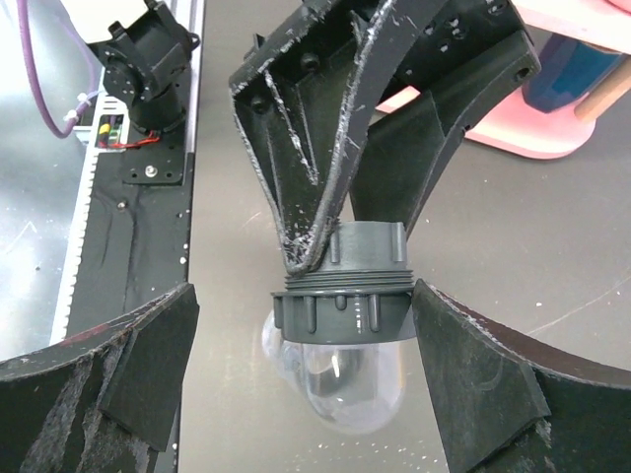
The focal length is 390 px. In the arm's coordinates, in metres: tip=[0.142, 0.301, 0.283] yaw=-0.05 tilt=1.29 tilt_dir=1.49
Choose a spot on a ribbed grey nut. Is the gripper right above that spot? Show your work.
Ribbed grey nut: pixel (344, 313)
Where the gripper would land: (305, 292)
Error right in the picture ≈ 0.014 m
Error up in the picture ≈ -0.009 m
Picture right, in the arm's axes = (cos(yaw), sin(yaw)) = (cos(-0.05), sin(-0.05)) = (0.999, -0.050)
Picture up, in the arm's axes = (-sin(yaw), cos(yaw)) = (0.050, 0.999)
Move = error right * picture right + error up * picture up = 0.014 * (0.999, -0.050) + (-0.009) * (0.050, 0.999) = (0.014, -0.010) m
Target = tip + move = (0.142, 0.301) + (0.014, -0.010) = (0.156, 0.291) m
Distance to move = sqrt(0.014^2 + (-0.010)^2) = 0.017 m
Lined up (within 0.02 m)? 0.017 < 0.02, so yes
